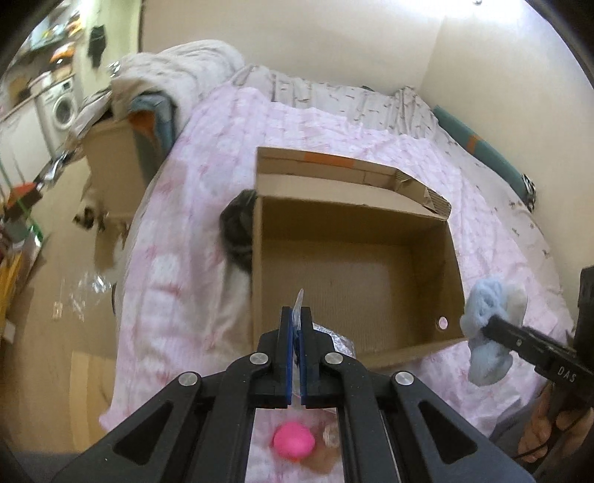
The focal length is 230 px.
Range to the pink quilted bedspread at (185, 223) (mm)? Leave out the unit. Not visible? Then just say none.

334

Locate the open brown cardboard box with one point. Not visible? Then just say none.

(356, 268)

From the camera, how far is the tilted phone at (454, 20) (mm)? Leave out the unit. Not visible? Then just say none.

none

